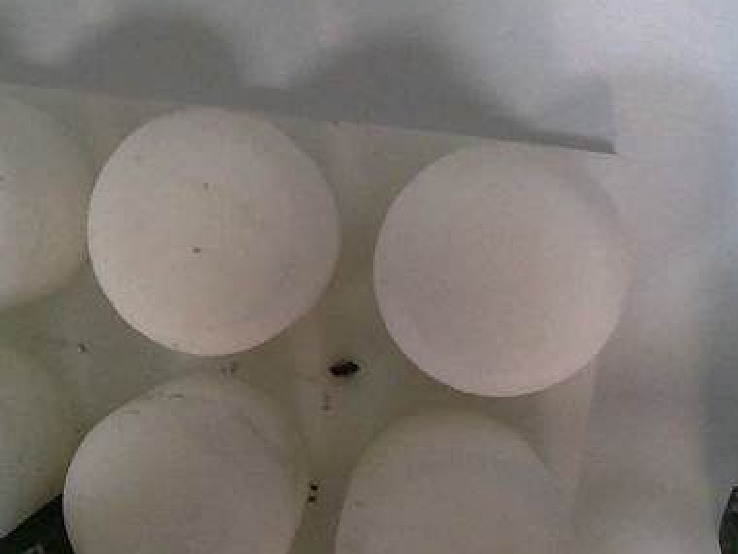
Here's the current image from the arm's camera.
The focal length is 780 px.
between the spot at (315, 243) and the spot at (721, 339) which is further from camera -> spot at (721, 339)
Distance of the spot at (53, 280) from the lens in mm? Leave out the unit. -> 95
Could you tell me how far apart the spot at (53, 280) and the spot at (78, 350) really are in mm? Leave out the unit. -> 11
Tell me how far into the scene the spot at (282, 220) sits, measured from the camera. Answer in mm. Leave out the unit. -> 80
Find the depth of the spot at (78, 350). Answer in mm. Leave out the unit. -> 101
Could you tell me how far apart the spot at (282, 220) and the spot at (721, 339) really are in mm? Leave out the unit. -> 62
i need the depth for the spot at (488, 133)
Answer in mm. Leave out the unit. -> 105
